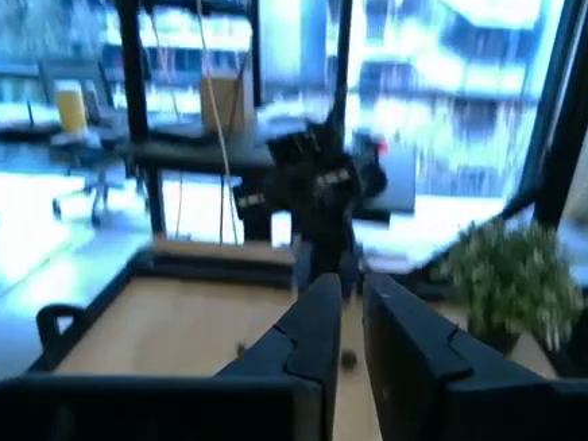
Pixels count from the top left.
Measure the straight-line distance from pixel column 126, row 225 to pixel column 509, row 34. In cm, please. Between pixel column 126, row 225 and pixel column 509, row 34, the distance is 308.4 centimetres.
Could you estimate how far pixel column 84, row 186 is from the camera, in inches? In this image, the depth of pixel column 84, row 186 is roughly 132.4 inches.
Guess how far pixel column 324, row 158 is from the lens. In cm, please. The range from the camera to pixel column 324, row 158 is 62.4 centimetres.
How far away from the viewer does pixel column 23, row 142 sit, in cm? The distance from the camera to pixel column 23, row 142 is 196.3 centimetres.
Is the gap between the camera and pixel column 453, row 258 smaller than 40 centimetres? No.
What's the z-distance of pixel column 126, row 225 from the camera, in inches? From the viewpoint of this photo, pixel column 126, row 225 is 118.9 inches away.
